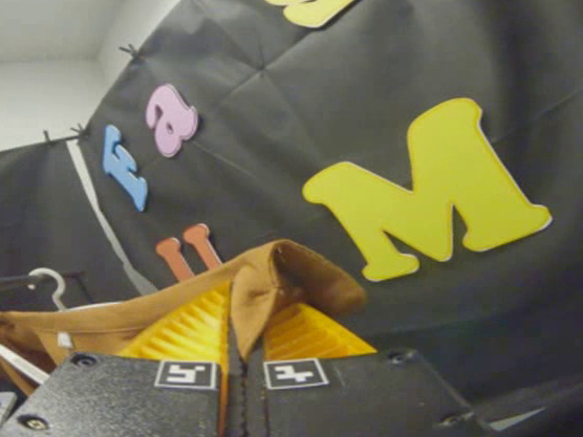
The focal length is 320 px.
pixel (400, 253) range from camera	54.9 centimeters.
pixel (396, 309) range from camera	60.4 centimeters.
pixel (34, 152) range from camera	85.7 centimeters.
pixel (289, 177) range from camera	61.5 centimeters.
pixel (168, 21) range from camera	62.4 centimeters.
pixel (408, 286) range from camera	56.8 centimeters.
